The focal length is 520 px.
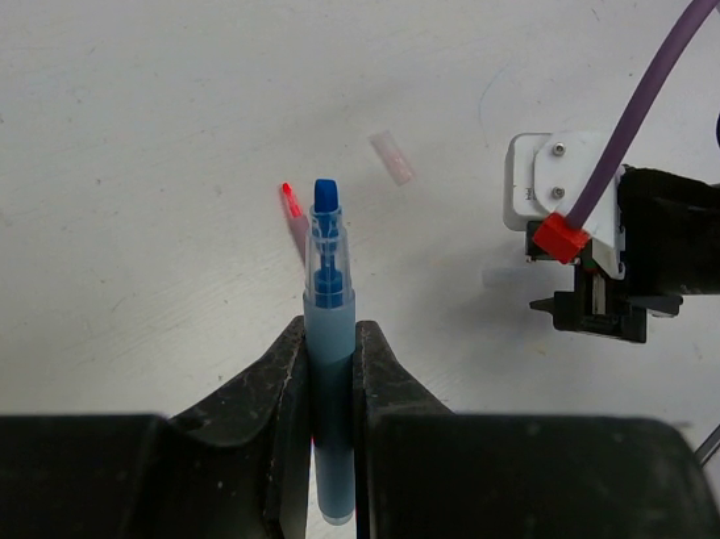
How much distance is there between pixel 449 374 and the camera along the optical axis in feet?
1.165

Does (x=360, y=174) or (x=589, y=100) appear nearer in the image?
(x=360, y=174)

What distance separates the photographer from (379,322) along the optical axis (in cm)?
34.7

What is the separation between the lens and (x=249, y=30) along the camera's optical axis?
14.42 inches

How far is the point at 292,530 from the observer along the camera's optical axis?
0.093 meters

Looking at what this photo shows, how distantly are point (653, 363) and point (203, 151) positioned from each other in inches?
15.14

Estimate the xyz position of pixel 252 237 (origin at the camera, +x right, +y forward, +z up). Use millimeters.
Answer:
(-69, 331, 21)

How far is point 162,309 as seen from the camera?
0.301m

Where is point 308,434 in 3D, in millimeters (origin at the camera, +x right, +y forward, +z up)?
(-12, 117, -38)

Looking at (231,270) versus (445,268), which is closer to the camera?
(231,270)

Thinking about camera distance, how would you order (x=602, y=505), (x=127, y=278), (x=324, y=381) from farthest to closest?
(x=127, y=278) → (x=324, y=381) → (x=602, y=505)

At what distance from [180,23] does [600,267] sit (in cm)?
30.8

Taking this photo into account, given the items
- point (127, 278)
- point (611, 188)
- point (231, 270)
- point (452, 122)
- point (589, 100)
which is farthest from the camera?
point (589, 100)

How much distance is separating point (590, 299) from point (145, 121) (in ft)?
0.929

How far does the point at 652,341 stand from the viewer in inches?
16.78

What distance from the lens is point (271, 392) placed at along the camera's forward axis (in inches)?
3.57

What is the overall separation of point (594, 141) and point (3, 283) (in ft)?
1.006

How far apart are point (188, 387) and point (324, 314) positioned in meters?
0.219

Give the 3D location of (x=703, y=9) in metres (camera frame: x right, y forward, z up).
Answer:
(0.103, 0.154, 0.078)

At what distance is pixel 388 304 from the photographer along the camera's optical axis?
35.2 centimetres

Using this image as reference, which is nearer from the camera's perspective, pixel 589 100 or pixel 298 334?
pixel 298 334

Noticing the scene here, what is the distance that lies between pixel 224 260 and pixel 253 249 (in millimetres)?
20

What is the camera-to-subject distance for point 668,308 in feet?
0.968
